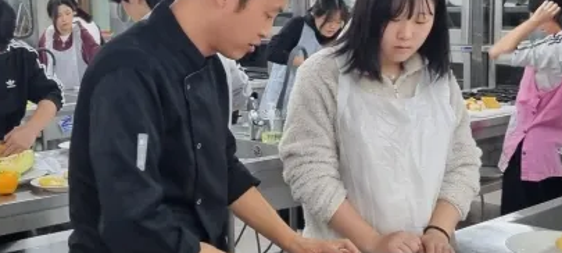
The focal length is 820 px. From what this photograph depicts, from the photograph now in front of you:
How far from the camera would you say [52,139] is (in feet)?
17.8

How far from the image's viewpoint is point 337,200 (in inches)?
74.8

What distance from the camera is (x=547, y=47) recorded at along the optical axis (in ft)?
11.2

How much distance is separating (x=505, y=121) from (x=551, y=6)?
4.17 feet

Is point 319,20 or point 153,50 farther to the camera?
point 319,20

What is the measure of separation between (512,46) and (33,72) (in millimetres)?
2068

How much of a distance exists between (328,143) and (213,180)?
51 cm

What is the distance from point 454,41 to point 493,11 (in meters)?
0.43

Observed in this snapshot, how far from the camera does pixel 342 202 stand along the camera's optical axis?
6.25 ft

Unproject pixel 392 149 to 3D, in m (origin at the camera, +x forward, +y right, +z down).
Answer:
(1.93, 0.26, 0.05)

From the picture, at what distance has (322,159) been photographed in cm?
193

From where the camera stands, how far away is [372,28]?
189 centimetres

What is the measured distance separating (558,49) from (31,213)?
2185 mm

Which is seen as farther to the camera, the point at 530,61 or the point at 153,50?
the point at 530,61

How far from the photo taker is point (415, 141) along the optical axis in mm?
1934

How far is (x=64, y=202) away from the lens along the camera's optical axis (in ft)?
8.68

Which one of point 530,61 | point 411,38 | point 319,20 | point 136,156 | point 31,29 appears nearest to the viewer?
point 136,156

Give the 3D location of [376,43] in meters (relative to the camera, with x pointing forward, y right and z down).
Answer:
(1.89, 0.22, -0.19)

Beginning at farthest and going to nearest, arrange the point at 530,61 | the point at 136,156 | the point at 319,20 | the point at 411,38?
1. the point at 319,20
2. the point at 530,61
3. the point at 411,38
4. the point at 136,156

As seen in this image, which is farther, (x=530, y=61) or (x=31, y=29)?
(x=31, y=29)

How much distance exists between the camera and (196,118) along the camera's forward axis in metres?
1.45

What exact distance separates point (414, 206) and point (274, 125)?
1993 millimetres

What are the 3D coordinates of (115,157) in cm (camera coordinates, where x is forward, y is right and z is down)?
(132, -27, 5)
